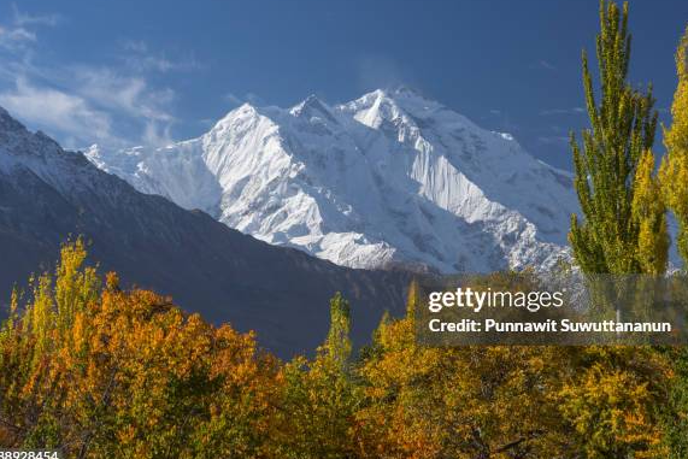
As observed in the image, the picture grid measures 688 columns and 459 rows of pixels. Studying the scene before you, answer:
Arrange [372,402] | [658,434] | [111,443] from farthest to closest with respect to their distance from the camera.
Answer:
[372,402]
[658,434]
[111,443]

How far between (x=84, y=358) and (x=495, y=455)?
16020 millimetres

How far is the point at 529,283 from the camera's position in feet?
100

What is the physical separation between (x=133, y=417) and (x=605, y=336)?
60.6 ft

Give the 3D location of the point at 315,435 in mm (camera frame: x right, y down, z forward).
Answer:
(-1085, 7736, 26948)

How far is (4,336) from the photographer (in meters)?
27.5

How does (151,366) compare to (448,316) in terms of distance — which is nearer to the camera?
(151,366)

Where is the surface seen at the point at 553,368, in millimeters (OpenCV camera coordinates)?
(8575, 5668, 29292)

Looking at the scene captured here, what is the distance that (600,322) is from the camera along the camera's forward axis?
2876cm

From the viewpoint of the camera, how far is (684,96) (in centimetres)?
2768

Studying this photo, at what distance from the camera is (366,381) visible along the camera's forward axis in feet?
161

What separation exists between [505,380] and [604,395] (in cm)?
408

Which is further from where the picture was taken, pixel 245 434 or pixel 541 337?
pixel 541 337

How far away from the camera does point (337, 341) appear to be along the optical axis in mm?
69344

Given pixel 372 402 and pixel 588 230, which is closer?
pixel 588 230

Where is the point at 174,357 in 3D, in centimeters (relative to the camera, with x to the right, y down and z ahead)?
(-550, 414, 2326)

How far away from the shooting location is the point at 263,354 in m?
35.6

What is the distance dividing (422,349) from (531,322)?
15.8 feet

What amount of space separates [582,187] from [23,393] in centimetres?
2288

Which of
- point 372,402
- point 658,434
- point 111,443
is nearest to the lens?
point 111,443

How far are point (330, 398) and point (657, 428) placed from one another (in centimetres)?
1206

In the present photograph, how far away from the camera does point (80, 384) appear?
22655mm

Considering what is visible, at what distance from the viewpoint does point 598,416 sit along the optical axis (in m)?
28.0
